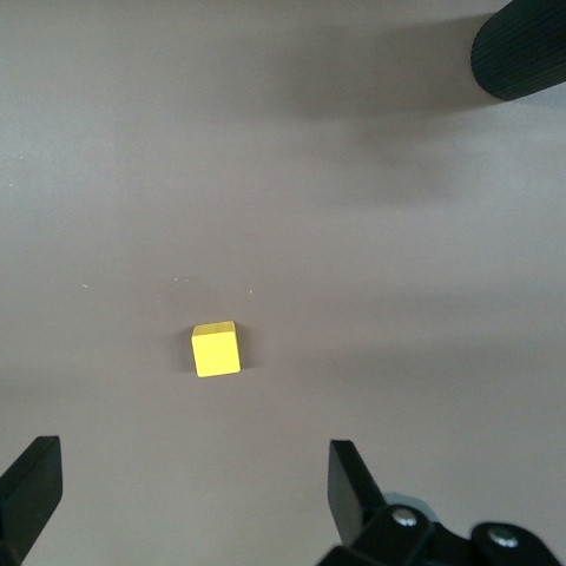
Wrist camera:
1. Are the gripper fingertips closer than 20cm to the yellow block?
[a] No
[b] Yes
a
